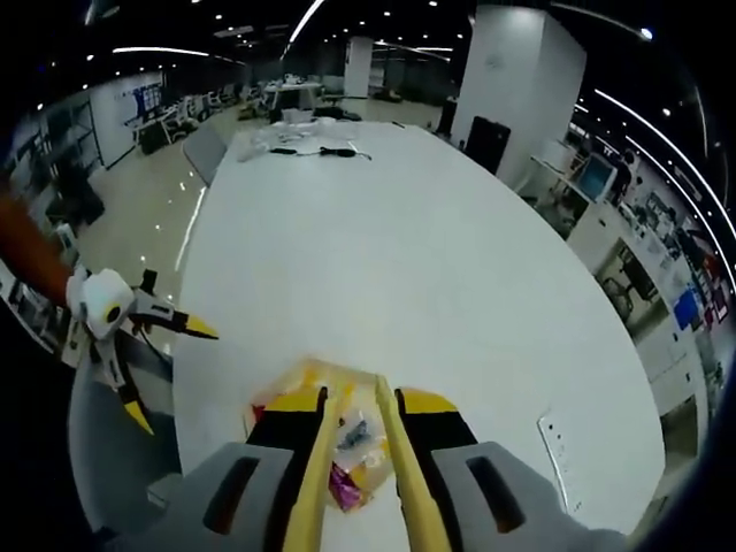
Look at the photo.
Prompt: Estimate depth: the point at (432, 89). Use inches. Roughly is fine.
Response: 168 in

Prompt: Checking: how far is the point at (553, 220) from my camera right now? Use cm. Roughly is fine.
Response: 196 cm

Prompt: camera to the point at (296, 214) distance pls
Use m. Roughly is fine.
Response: 0.59 m

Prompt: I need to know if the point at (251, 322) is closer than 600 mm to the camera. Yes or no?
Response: yes

